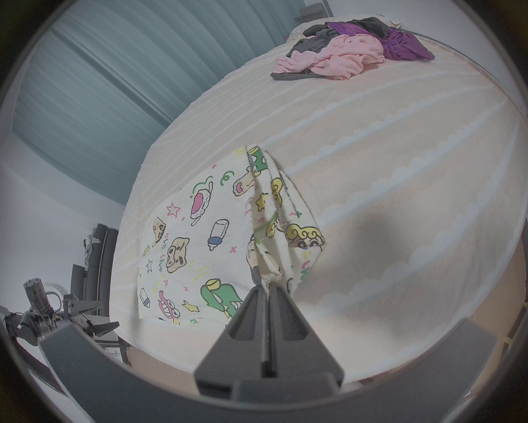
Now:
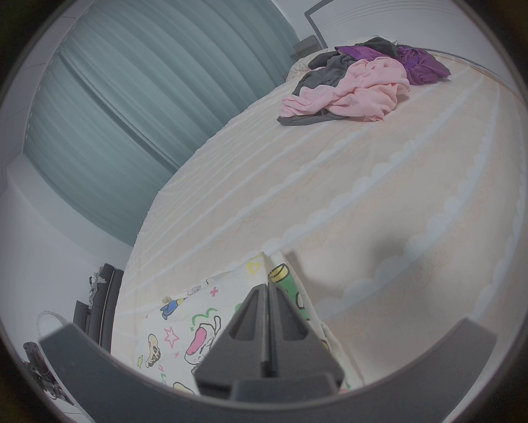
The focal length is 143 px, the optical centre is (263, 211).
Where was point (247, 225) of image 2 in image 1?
[241, 141]
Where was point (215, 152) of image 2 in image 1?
[212, 102]
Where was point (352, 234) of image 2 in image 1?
[305, 136]
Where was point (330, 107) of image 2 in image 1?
[311, 68]
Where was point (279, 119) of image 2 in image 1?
[272, 74]
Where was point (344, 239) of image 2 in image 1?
[300, 138]
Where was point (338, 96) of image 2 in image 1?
[318, 60]
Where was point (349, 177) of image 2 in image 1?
[311, 110]
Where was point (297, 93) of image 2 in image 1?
[289, 55]
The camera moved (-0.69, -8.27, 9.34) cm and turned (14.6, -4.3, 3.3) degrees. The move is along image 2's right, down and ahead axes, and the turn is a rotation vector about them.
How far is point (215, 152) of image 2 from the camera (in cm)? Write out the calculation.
In image 1: (212, 102)
Lens distortion: too large to triangulate
Depth ≈ 56.9 cm
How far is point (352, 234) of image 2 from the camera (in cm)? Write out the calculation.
In image 1: (305, 136)
Lens distortion: too large to triangulate
Depth ≈ 11.2 cm
